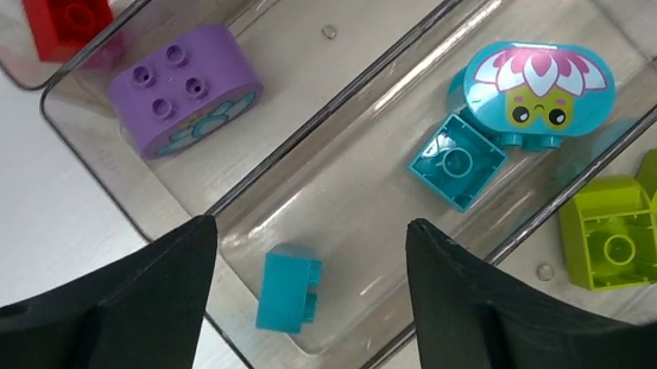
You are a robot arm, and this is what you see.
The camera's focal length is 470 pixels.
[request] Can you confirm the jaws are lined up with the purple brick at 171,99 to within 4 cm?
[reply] No.
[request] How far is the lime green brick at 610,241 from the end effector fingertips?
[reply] 13.9 cm, roughly.
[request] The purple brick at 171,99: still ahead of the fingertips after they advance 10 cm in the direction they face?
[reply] No.
